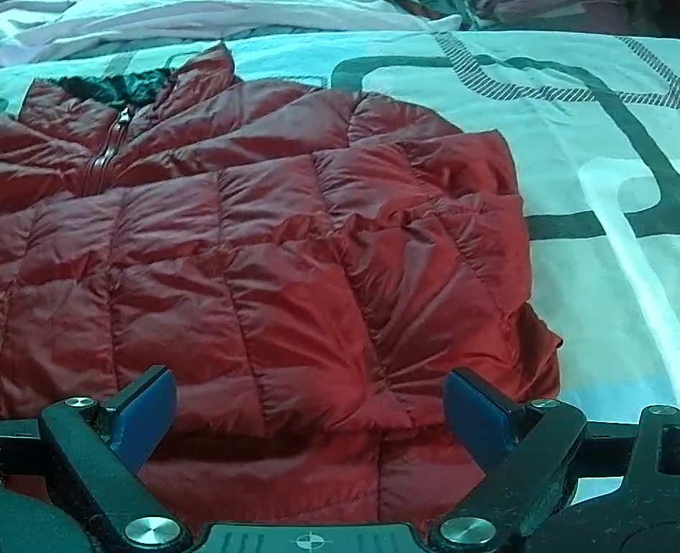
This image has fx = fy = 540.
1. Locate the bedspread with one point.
(671, 180)
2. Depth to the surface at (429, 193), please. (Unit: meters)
0.289
